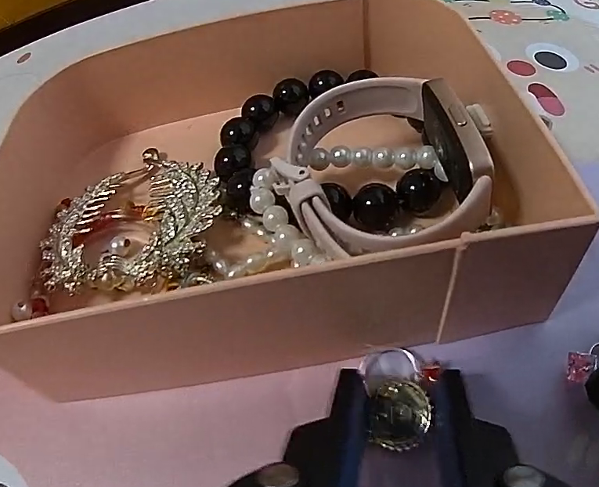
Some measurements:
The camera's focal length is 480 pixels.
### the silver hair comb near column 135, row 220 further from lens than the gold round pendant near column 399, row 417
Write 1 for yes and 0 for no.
1

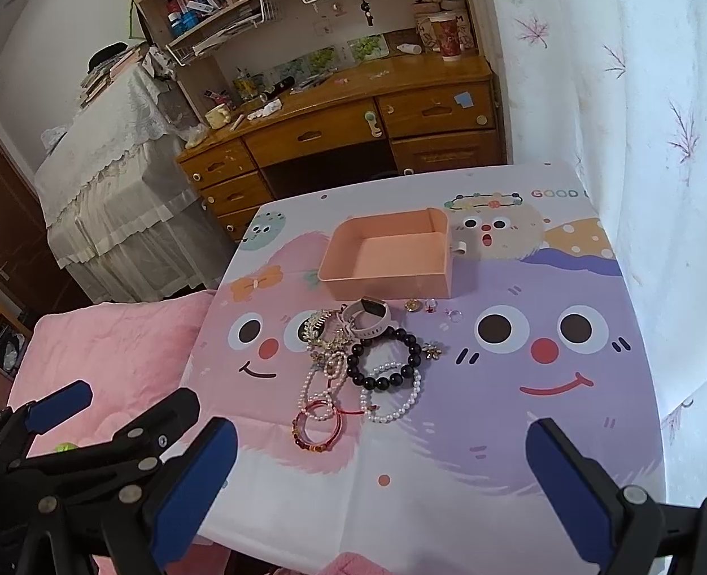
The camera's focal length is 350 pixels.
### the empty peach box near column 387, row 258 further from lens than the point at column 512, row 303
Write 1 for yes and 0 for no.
1

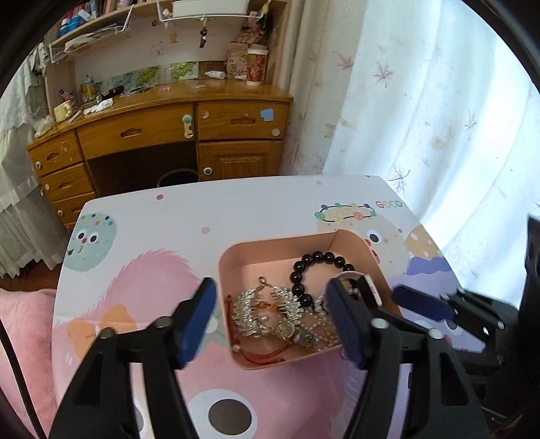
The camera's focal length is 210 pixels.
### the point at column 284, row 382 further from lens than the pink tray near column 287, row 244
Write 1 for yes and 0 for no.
0

